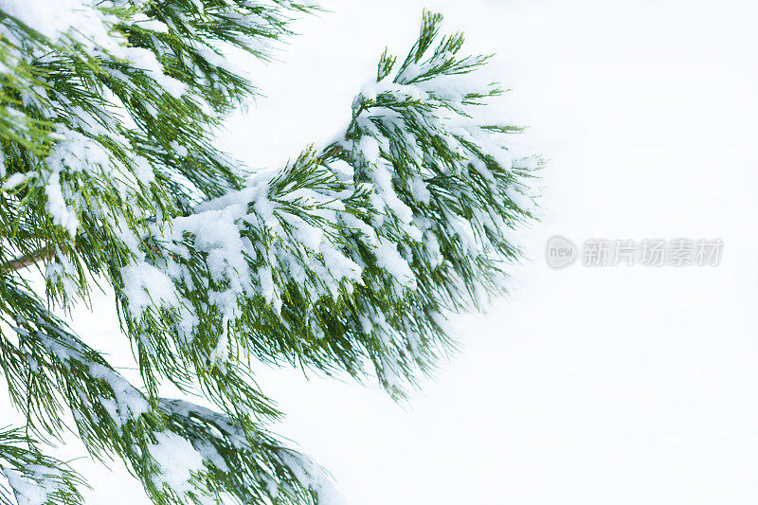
Query: If I'm looking through this camera, how far away is the clump of snow located at (x=175, y=461)? Use cm.
Result: 80.5 cm
